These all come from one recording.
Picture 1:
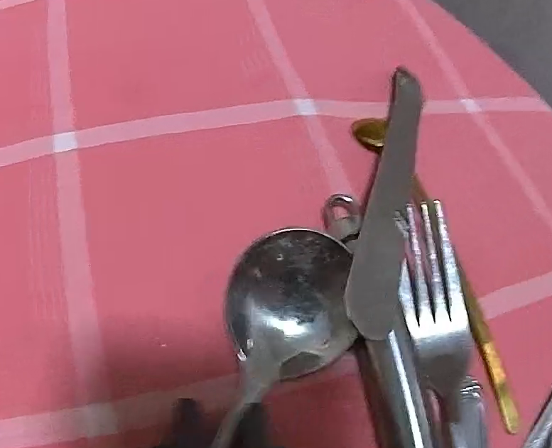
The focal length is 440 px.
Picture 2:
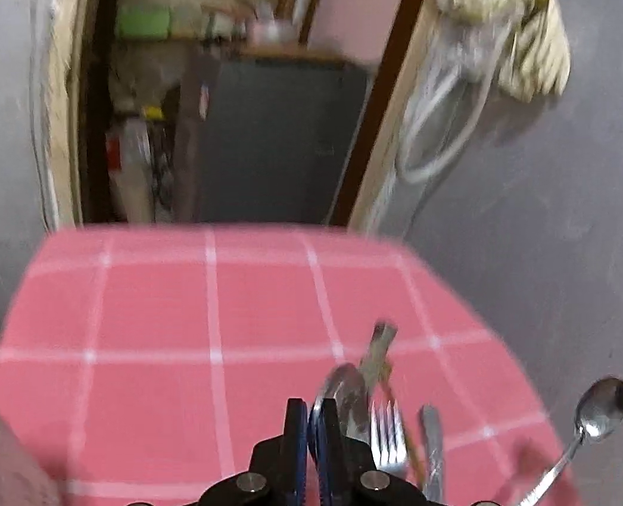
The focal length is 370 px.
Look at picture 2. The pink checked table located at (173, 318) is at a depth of 285mm.
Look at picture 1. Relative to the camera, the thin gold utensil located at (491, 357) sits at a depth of 137mm.
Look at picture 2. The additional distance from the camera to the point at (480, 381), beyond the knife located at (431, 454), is 72mm.
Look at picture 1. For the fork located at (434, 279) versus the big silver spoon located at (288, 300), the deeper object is the fork.
